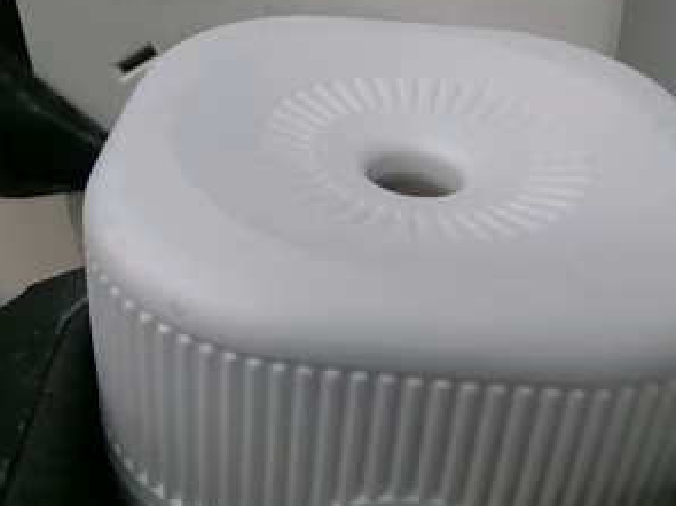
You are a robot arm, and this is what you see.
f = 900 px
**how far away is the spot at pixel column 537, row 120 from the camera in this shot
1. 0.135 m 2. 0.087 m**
2.

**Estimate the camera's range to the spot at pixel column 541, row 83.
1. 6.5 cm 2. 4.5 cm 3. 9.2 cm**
3.

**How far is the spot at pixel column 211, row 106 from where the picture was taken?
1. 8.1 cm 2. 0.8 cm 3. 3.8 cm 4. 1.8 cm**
1.

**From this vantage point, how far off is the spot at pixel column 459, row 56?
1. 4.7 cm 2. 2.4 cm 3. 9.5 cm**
3.

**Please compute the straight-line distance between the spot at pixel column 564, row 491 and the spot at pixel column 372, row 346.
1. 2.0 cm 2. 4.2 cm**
1.

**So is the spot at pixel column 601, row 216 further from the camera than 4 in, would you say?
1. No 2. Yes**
1.

